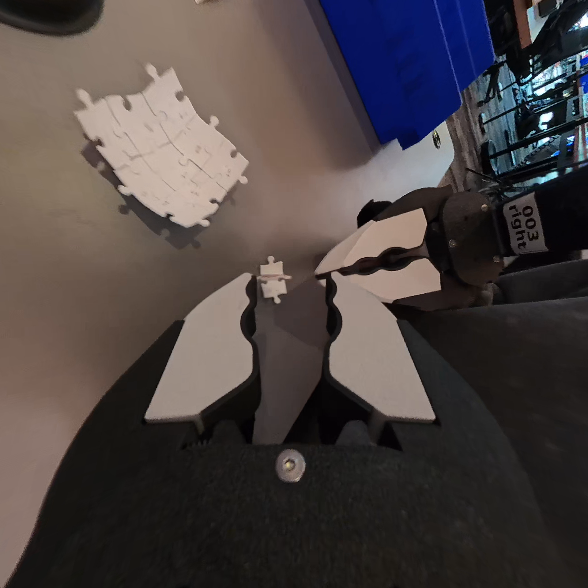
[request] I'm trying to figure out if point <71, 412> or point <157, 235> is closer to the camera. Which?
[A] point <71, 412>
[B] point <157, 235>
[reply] A
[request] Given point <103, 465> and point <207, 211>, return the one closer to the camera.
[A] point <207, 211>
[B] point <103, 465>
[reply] B
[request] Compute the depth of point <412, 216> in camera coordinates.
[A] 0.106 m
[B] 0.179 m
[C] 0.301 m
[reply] B
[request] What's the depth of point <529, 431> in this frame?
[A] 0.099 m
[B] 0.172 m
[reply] B
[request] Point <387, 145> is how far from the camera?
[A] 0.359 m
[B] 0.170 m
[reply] A
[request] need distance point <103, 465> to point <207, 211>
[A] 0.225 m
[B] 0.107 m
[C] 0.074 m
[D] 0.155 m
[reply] D
